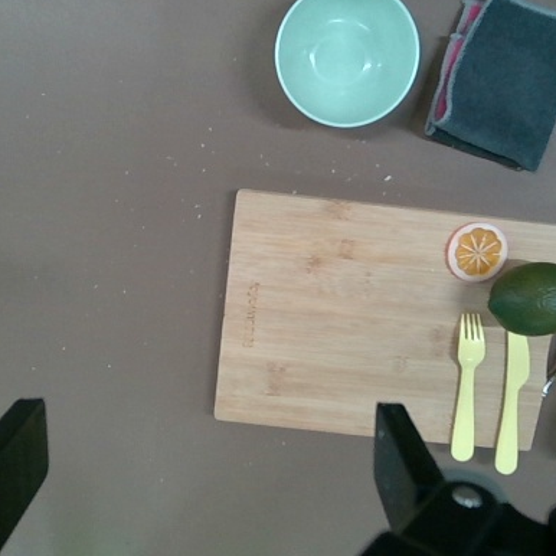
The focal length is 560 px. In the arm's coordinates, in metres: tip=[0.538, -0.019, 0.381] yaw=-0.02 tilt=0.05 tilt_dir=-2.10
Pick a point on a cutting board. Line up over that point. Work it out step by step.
Cutting board: pixel (343, 307)
Where the gripper would land: (247, 213)
Gap right in the picture ≈ 0.092 m
Gap up in the picture ≈ -0.093 m
Picture right, in the arm's axes = (cos(yaw), sin(yaw)) = (cos(-0.02), sin(-0.02)) = (1.000, -0.020)
Picture up, in the arm's axes = (-sin(yaw), cos(yaw)) = (0.020, 1.000)
Move = gap right × picture right + gap up × picture up = 0.092 × (1.000, -0.020) + (-0.093) × (0.020, 1.000) = (0.090, -0.095) m
Goal = tip + move = (0.538, -0.019) + (0.090, -0.095) = (0.628, -0.114) m
Distance to move = √(0.090² + (-0.095)²) = 0.131 m
Already lined up (within 0.02 m)? 0.131 ≥ 0.02, so no
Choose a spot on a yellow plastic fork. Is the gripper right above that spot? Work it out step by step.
Yellow plastic fork: pixel (471, 346)
Where the gripper would land: (247, 213)
Gap right in the picture ≈ 0.214 m
Gap up in the picture ≈ -0.130 m
Picture right, in the arm's axes = (cos(yaw), sin(yaw)) = (cos(-0.02), sin(-0.02)) = (1.000, -0.020)
Picture up, in the arm's axes = (-sin(yaw), cos(yaw)) = (0.020, 1.000)
Move = gap right × picture right + gap up × picture up = 0.214 × (1.000, -0.020) + (-0.130) × (0.020, 1.000) = (0.211, -0.134) m
Goal = tip + move = (0.538, -0.019) + (0.211, -0.134) = (0.749, -0.153) m
Distance to move = √(0.211² + (-0.134)²) = 0.250 m
Lined up (within 0.02 m)? 0.250 ≥ 0.02, so no
